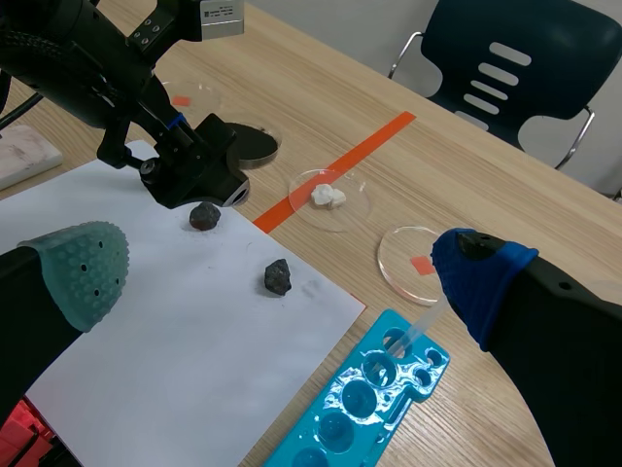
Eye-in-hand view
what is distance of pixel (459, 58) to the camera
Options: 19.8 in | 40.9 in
40.9 in

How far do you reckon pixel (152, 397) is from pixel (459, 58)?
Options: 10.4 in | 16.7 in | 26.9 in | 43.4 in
43.4 in

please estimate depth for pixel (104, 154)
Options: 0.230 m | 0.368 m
0.230 m

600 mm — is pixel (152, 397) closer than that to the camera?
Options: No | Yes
Yes

